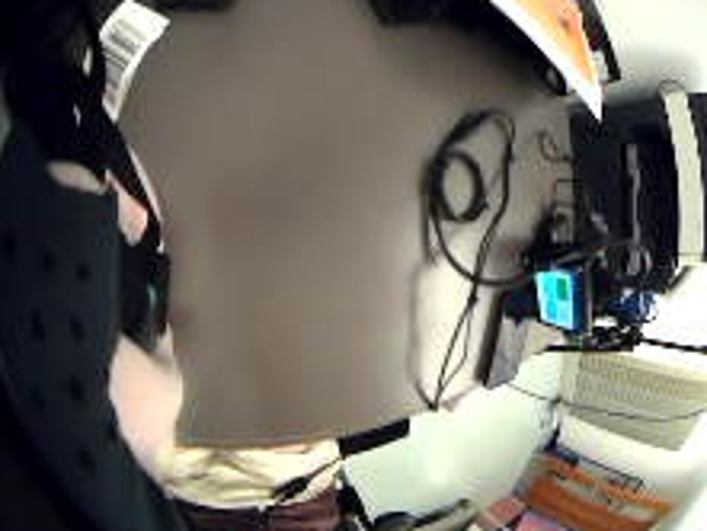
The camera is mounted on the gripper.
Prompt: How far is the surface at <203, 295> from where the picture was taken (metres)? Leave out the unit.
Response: 0.20

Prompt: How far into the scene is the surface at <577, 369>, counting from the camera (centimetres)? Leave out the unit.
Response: 153

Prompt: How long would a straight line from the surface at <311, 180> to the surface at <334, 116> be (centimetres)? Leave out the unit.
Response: 6

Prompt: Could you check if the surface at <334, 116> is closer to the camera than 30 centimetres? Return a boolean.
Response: True

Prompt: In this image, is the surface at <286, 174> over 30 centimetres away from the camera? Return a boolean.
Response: False

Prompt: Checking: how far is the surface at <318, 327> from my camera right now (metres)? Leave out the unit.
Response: 0.23

